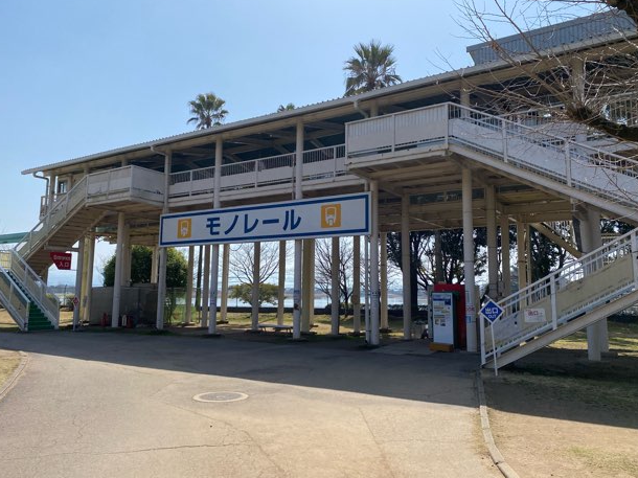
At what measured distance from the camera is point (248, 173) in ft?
73.0

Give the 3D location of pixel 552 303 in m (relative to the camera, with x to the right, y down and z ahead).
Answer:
(5.36, 1.49, 11.43)

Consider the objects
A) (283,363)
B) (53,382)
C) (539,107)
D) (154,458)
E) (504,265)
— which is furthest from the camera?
(504,265)

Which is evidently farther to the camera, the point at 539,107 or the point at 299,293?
the point at 299,293

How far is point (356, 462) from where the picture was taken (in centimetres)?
575

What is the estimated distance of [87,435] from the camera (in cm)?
677

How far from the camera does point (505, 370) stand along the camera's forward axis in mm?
12249

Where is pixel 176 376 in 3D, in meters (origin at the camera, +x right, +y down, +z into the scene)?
(-3.34, 3.20, 11.78)

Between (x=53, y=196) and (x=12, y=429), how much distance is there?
2614 cm

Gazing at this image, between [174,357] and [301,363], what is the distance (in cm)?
409

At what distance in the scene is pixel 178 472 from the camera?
5362 millimetres

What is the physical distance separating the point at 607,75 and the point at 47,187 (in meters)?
31.9

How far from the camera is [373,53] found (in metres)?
33.1

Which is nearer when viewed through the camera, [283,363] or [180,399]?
[180,399]

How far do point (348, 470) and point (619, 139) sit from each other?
4.32m

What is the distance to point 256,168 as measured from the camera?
71.9 ft

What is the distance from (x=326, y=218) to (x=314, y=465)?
44.8ft

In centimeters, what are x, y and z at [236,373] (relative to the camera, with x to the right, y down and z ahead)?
(-199, 327, 1221)

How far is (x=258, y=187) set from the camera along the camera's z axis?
71.6 ft

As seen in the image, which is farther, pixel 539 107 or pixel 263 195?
pixel 263 195

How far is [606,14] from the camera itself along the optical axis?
475 centimetres

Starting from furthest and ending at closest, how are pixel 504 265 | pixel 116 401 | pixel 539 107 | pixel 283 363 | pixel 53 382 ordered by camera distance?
pixel 504 265
pixel 283 363
pixel 53 382
pixel 116 401
pixel 539 107

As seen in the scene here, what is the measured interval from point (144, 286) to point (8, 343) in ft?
36.0
